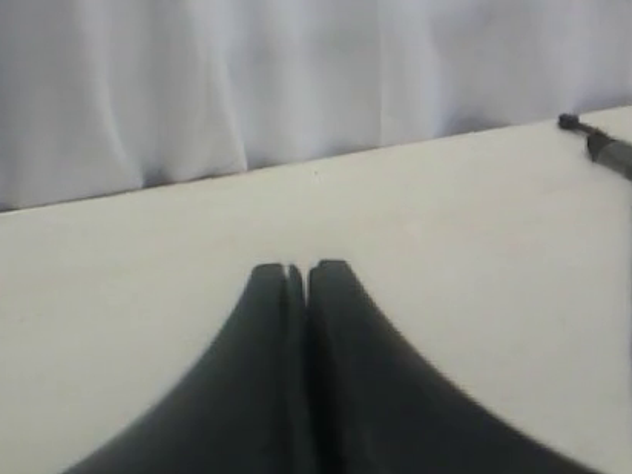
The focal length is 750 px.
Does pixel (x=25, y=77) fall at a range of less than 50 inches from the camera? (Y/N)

Y

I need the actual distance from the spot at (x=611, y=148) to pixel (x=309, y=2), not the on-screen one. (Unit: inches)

Around 11.6 inches

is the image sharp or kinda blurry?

It's soft and a bit blurry overall.

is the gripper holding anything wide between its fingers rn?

No, the dark fingers look closed together with nothing wide between them.

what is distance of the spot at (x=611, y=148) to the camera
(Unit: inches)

Around 26.2 inches

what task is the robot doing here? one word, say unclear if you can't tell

Unclear

